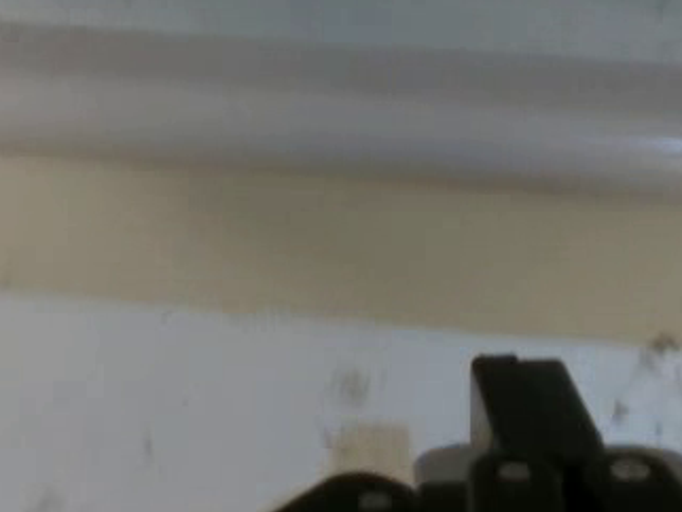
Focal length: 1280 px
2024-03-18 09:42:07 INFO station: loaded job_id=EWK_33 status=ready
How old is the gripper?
Can't tell from the photo.
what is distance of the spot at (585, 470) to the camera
Roughly 13.9 cm.
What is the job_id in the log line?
EWK_33
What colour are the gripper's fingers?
The gripper's fingers are black.
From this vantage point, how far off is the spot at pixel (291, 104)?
Somewhere near 19.2 cm.
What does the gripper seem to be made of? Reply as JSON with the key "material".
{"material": "plastic"}
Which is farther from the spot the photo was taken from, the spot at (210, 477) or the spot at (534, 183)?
The spot at (210, 477) is further.
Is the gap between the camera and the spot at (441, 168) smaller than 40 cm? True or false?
True.
